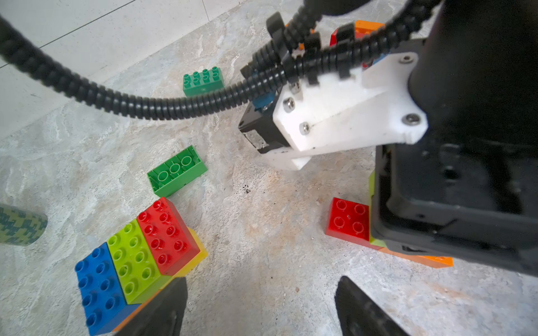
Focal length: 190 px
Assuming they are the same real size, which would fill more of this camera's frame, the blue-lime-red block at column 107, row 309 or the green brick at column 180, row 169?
the blue-lime-red block
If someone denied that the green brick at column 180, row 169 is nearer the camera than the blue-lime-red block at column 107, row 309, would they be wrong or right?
right
